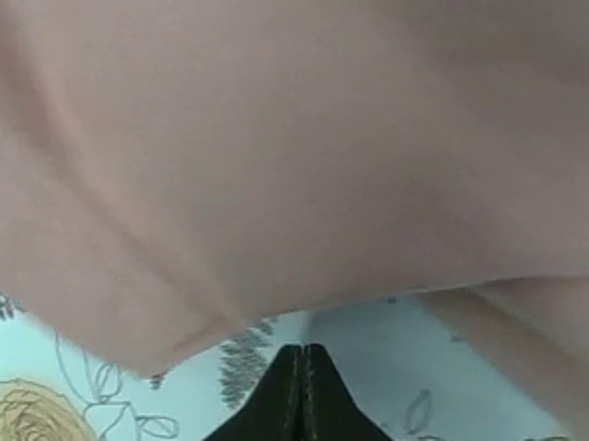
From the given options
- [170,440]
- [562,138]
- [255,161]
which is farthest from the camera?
[170,440]

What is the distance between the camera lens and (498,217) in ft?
0.373

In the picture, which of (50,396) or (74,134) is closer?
(74,134)

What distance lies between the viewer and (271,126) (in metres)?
0.126

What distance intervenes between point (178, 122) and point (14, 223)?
0.043 metres

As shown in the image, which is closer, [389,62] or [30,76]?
[389,62]

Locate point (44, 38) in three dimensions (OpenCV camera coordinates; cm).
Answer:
(-4.4, -3.2, 14.1)

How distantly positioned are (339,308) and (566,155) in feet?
0.185

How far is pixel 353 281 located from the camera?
0.131 m

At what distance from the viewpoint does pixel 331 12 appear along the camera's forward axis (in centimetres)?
11.5

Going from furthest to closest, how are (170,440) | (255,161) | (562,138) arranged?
(170,440) → (255,161) → (562,138)

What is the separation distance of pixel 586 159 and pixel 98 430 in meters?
0.132

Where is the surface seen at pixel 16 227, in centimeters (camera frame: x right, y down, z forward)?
(-5.4, 0.1, 15.3)

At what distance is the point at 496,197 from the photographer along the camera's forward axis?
11.3 cm

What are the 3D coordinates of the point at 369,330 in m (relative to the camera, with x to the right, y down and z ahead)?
(0.014, 0.021, 0.147)

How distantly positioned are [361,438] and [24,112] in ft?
0.292

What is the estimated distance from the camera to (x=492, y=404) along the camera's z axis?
0.465 ft

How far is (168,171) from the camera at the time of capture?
139 millimetres

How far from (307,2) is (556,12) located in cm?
3.5

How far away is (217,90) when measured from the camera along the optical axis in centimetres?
12.9

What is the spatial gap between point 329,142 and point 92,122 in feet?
0.154

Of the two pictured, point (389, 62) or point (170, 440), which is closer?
point (389, 62)

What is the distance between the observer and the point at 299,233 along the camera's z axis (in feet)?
0.432
